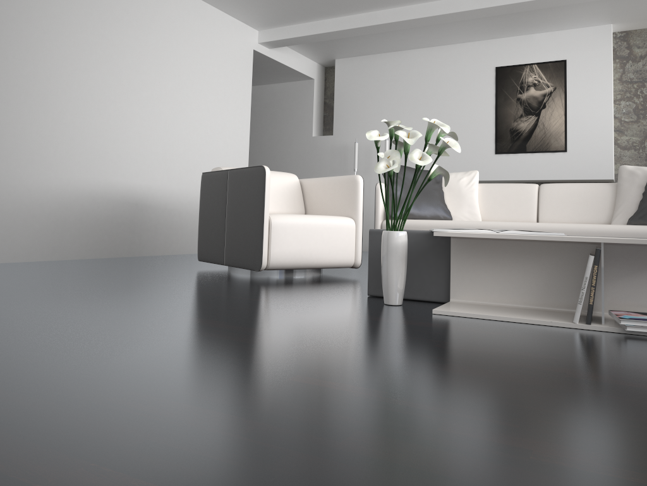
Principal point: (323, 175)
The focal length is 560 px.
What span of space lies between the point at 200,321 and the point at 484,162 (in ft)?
16.6

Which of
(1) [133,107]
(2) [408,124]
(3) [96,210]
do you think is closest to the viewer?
(3) [96,210]

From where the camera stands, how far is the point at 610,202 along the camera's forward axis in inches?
160

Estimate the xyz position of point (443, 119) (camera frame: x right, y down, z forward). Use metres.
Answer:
(1.42, -0.67, 6.60)

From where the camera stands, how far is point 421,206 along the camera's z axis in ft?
14.1

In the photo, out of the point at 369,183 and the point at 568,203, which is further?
the point at 369,183

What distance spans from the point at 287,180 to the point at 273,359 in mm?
2721

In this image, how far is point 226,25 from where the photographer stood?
5.87 meters

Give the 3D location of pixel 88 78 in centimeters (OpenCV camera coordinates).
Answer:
(-184, -77, 436)

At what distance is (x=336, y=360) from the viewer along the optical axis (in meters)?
1.37

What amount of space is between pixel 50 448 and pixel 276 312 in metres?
1.29

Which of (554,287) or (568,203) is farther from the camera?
(568,203)

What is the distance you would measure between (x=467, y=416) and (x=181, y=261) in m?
3.64

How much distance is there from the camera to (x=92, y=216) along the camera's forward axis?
437 centimetres

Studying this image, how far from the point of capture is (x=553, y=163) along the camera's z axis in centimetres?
597

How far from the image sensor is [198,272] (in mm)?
3525

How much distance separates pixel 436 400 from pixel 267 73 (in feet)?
21.5

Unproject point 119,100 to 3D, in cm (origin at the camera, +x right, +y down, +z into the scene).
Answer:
(-169, -62, 461)

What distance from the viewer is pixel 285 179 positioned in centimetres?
404

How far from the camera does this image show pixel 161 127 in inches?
198

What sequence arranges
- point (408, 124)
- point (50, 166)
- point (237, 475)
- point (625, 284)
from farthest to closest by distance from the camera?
point (408, 124), point (50, 166), point (625, 284), point (237, 475)

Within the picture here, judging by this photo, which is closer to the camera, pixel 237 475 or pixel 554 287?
pixel 237 475

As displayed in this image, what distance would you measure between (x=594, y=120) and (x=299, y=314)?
4892 millimetres
